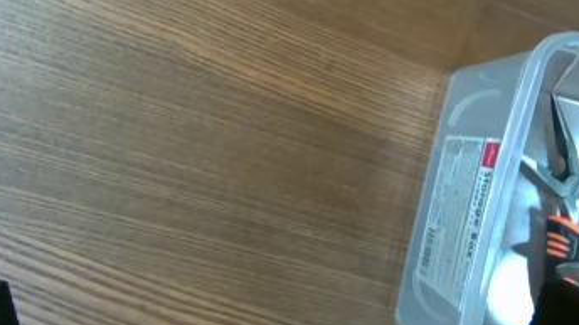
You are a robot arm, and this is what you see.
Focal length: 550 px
the surface at [86, 211] camera depth: 30.0 centimetres
white label (x, y): [467, 187]
further back: the surface at [37, 110] or the surface at [524, 10]: the surface at [524, 10]
